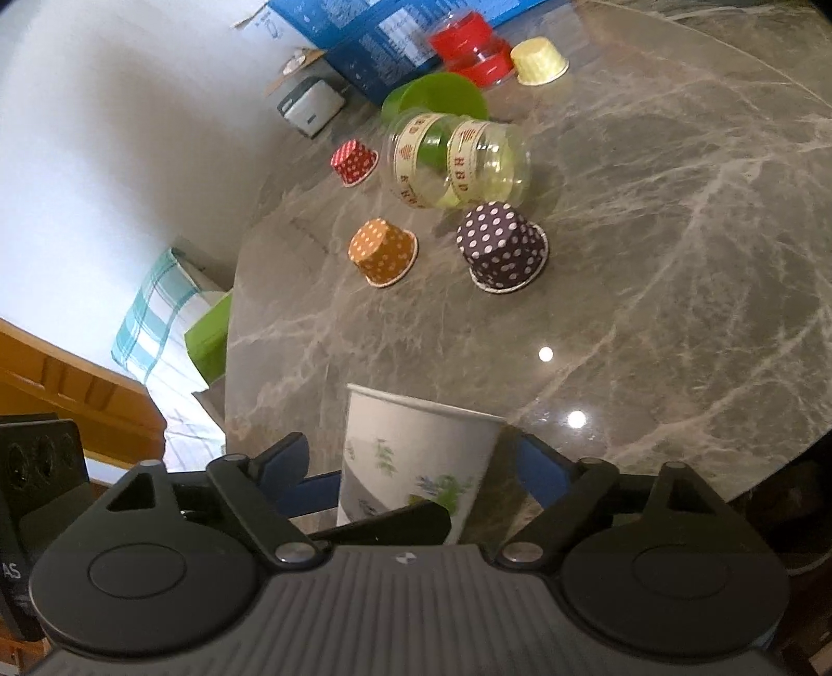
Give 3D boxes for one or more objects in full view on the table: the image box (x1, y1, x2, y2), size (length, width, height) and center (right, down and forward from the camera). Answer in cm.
1. red polka dot cupcake liner: [456, 201, 549, 294]; [4.1, 4.1, 3.0]; [5.0, -5.0, 20.9] cm

